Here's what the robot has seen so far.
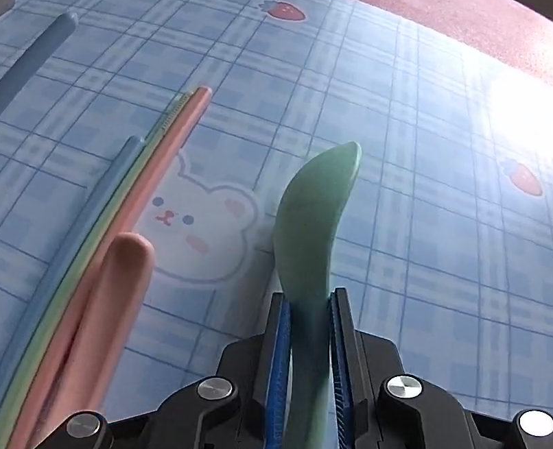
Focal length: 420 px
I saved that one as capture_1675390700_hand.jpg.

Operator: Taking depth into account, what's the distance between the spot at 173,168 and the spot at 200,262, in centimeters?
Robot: 4.3
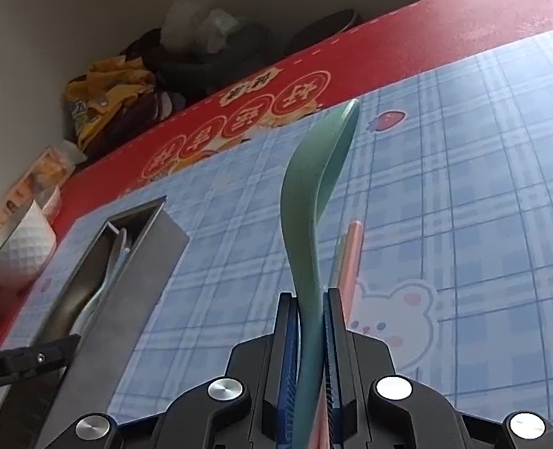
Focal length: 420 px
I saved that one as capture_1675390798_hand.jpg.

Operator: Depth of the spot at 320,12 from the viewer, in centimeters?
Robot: 113.5
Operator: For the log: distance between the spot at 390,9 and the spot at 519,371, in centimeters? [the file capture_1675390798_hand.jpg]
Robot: 117.5
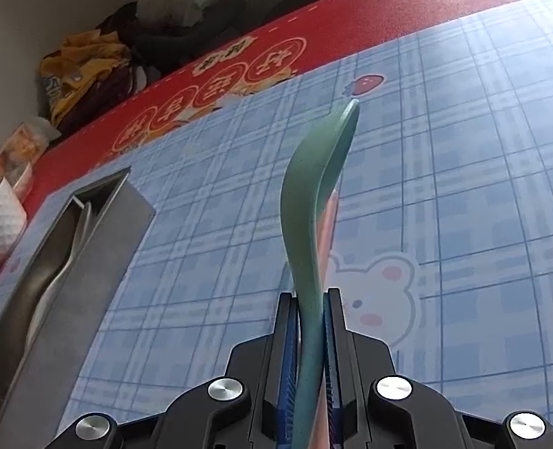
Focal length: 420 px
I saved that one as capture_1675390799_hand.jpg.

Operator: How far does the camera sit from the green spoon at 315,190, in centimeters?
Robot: 13.2
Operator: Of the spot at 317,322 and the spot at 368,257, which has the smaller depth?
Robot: spot at 317,322
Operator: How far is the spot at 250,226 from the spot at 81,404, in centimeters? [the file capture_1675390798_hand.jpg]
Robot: 17.0
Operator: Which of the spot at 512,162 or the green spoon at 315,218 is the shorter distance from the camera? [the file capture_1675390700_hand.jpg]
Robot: green spoon at 315,218
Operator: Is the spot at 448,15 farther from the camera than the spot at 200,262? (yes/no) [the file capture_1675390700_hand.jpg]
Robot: Yes.
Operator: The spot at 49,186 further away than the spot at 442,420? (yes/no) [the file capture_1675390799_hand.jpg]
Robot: Yes.
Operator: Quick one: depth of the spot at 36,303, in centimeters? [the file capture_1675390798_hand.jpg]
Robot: 47.2
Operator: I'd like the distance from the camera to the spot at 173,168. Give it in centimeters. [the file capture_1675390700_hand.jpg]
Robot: 16.5
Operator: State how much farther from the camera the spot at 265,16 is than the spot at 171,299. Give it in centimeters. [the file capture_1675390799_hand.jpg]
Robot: 93.0
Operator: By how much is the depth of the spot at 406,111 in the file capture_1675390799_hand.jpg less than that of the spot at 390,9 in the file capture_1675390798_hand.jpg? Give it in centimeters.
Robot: 83.7
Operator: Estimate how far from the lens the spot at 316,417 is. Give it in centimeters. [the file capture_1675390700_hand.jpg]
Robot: 11.0
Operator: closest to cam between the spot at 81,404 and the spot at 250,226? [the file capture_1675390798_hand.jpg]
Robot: spot at 81,404
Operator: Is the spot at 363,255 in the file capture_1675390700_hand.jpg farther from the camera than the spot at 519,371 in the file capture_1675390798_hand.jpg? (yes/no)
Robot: Yes.
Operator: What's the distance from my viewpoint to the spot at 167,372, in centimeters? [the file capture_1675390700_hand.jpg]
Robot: 12.3
